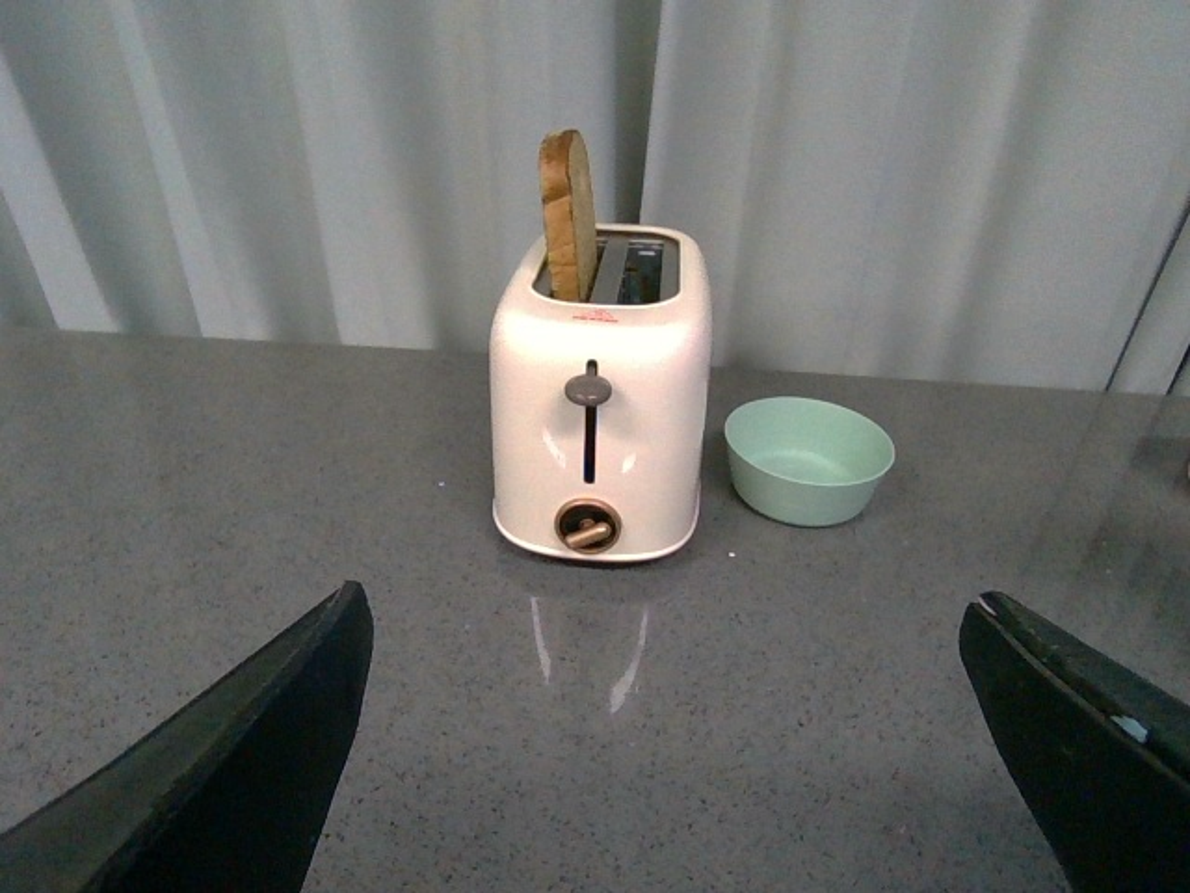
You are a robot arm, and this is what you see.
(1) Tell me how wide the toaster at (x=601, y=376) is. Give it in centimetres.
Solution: 12.0 cm
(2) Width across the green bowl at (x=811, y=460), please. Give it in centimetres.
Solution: 11.3 cm
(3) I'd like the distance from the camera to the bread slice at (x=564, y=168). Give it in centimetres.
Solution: 42.3 cm
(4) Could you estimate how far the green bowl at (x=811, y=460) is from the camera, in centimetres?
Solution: 58.4 cm
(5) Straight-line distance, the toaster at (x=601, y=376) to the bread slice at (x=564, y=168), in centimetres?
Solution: 12.9 cm
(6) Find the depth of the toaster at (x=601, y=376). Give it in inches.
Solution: 15.3 in
